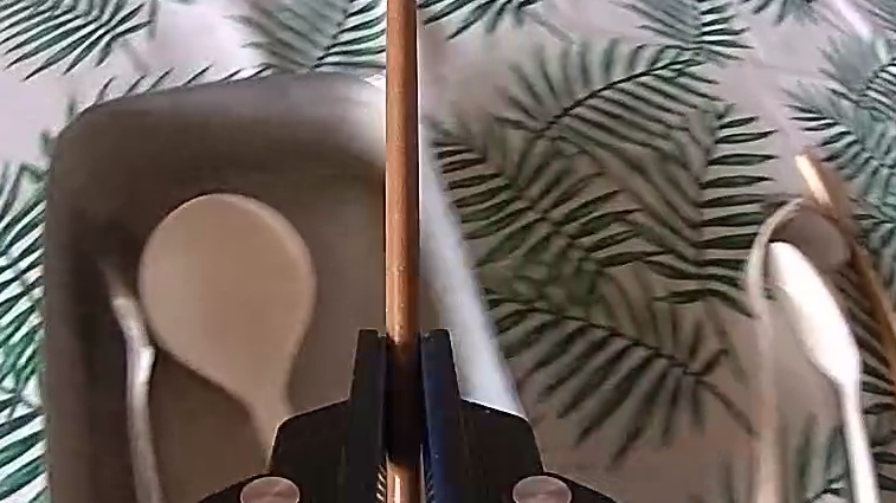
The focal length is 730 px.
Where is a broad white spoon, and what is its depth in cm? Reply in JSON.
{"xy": [229, 290], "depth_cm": 22.2}
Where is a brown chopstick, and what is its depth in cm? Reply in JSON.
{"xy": [400, 78], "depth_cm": 14.2}
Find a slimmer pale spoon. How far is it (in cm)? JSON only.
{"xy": [140, 395], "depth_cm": 21.1}
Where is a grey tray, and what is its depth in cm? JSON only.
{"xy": [214, 109], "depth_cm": 24.4}
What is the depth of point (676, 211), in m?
0.29
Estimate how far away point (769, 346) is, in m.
0.26
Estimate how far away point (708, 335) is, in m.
0.26
